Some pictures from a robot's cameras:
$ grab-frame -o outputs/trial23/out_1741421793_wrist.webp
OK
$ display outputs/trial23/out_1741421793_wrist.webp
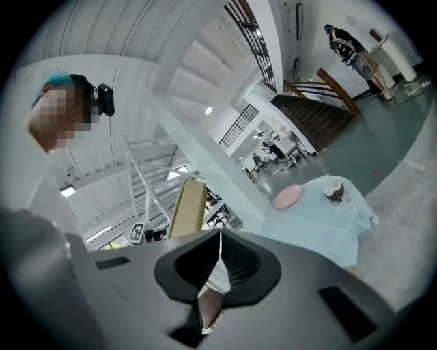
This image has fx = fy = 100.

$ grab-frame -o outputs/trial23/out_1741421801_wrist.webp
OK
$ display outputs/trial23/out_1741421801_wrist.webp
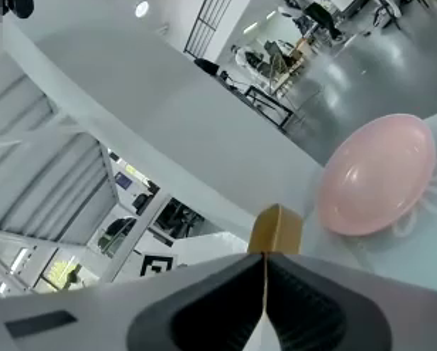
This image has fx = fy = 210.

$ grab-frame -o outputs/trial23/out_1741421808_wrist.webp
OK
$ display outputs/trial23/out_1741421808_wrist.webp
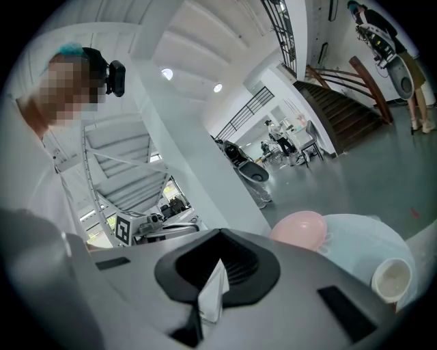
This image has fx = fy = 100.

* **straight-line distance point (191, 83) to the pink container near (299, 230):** 6.05 meters
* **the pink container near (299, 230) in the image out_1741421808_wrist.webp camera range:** 0.36 meters
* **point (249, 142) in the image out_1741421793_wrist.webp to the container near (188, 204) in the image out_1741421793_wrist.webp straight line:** 6.64 meters
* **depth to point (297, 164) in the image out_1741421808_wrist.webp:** 2.29 meters
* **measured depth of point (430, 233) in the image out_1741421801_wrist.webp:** 0.19 meters
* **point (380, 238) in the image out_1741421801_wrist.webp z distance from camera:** 0.26 meters
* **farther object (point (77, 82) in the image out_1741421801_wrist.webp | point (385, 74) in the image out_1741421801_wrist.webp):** point (385, 74) in the image out_1741421801_wrist.webp
